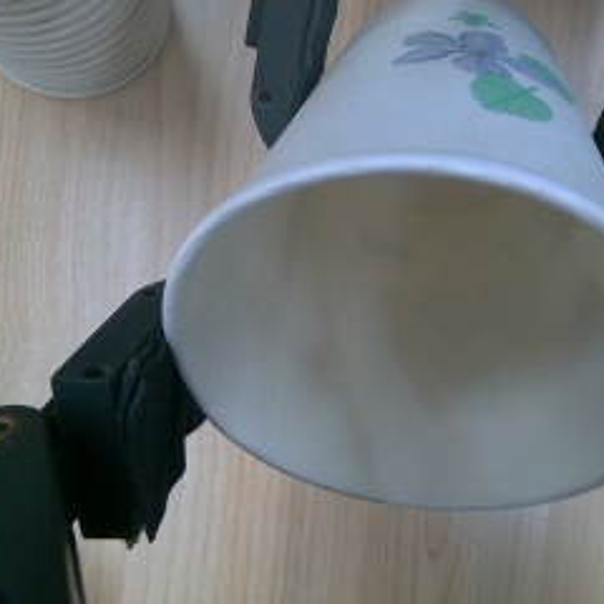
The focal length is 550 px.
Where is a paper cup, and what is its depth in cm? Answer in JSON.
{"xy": [431, 320], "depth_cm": 11.2}
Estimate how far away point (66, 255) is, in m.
0.203
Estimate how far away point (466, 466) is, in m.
0.094
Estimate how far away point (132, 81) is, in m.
0.207
